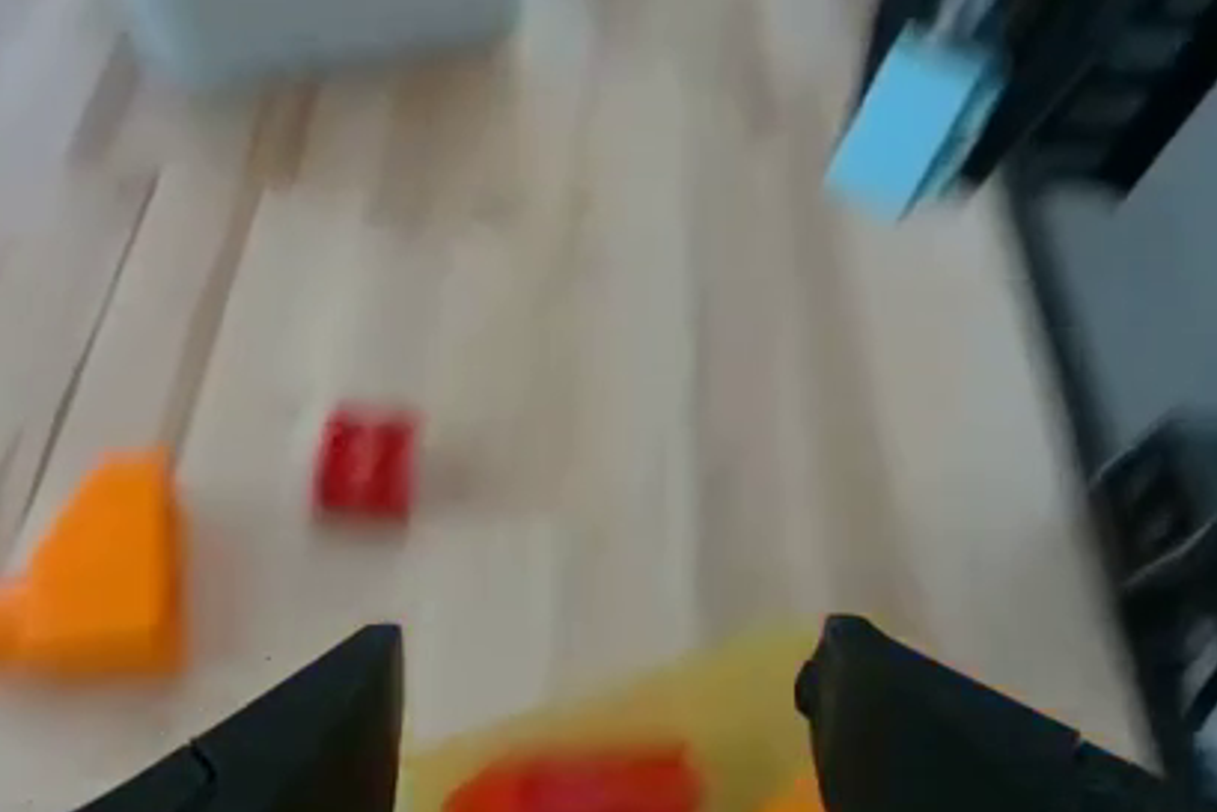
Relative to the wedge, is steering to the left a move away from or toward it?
toward
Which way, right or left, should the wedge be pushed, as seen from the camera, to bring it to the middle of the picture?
right
